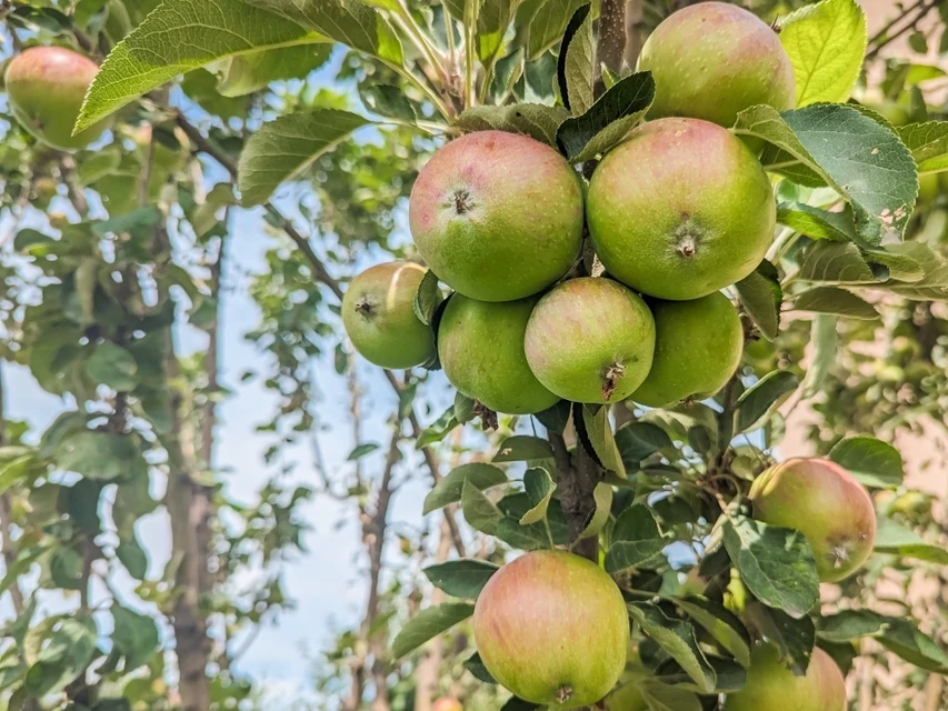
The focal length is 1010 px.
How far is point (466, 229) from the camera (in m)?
0.359
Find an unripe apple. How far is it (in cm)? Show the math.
Pixel: (680, 210)
Edges: (587, 206), (774, 212)
Size in pixels = √((774 − 587)² + (212 − 206)²) = 187 px
True size ≈ 6.5 cm
Depth = focal length × true size / size in pixels = 1010 × 6.5 / 187 = 35.1 cm
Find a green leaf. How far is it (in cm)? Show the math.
Pixel: (842, 161)
Edges: (758, 106), (911, 208)
Size in pixels = √((911 − 758)² + (208 − 106)²) = 184 px
True size ≈ 6.2 cm
Depth = focal length × true size / size in pixels = 1010 × 6.2 / 184 = 34.0 cm
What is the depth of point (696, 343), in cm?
38.3
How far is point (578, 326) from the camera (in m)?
0.352
